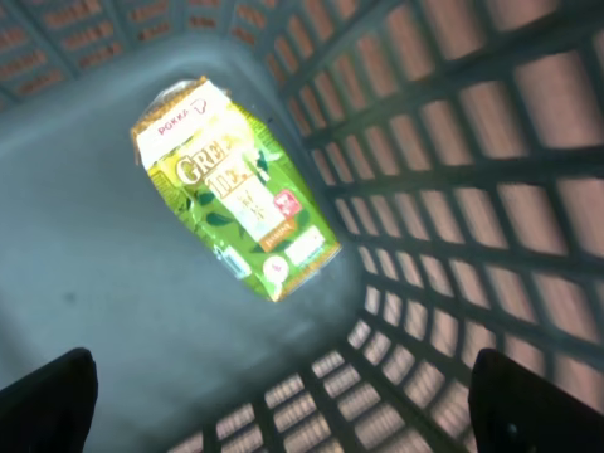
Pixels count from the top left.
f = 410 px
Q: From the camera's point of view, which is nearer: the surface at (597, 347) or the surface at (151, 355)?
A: The surface at (597, 347).
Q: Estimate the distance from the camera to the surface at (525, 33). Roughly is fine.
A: Approx. 110 millimetres.
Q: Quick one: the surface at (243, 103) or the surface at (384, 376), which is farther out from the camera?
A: The surface at (243, 103).
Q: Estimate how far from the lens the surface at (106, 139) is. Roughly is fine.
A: Approx. 245 millimetres.
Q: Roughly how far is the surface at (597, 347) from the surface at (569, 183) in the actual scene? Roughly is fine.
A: Approx. 61 millimetres.
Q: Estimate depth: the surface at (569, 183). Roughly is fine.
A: Approx. 122 millimetres.
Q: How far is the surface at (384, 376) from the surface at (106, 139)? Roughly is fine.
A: Approx. 214 millimetres.
